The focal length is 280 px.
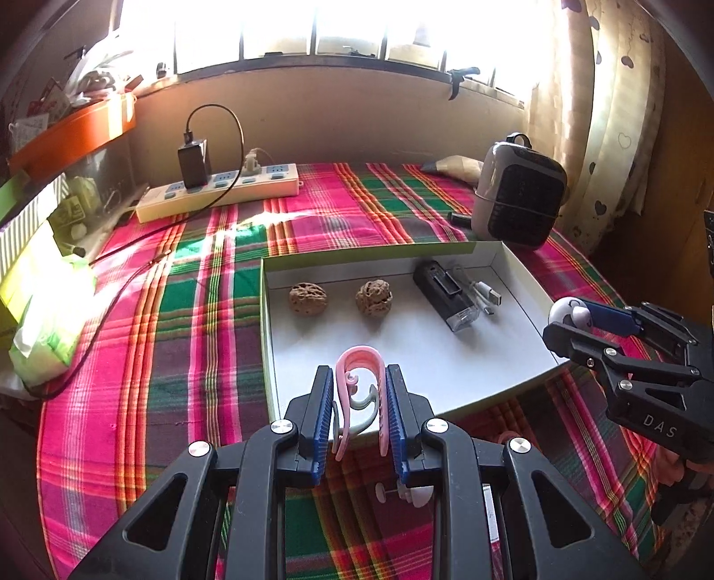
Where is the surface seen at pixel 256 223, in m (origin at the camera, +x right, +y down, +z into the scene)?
(-0.119, -0.094, 0.300)

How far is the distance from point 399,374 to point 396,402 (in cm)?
1.9

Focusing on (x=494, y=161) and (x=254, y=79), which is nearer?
(x=494, y=161)

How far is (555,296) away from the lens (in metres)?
0.266

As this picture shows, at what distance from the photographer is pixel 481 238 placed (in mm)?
316

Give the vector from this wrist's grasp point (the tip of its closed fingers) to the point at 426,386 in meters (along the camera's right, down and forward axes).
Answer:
(0.049, 0.023, 0.052)

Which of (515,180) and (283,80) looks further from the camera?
(283,80)

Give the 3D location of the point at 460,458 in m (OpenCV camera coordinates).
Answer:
(0.027, 0.041, 0.060)

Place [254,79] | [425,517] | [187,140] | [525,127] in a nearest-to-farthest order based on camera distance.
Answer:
[425,517], [187,140], [254,79], [525,127]

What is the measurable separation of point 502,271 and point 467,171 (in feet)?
0.923

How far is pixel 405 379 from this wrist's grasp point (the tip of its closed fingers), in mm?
67

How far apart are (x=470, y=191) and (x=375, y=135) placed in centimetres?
23.0

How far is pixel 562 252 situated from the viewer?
1.136 feet

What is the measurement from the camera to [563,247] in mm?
359

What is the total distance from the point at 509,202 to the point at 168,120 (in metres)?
0.602

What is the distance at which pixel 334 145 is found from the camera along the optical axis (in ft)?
1.642

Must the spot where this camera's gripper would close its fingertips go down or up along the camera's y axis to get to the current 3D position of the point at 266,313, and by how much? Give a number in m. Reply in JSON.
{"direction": "up", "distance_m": 0.027}

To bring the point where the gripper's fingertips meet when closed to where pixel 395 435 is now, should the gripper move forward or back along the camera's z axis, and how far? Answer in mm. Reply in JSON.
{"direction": "back", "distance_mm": 52}

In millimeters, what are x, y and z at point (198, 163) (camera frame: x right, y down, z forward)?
(-220, -195, 300)

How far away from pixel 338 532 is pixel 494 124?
775 millimetres

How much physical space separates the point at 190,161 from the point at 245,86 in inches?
8.89

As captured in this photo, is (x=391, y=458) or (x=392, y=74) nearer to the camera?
(x=391, y=458)

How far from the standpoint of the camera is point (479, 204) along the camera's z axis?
28.9cm

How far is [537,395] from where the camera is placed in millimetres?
180

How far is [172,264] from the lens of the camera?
24.6 cm

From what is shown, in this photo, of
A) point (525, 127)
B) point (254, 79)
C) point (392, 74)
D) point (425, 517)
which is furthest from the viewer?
point (525, 127)

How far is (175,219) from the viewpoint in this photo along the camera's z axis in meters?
0.312
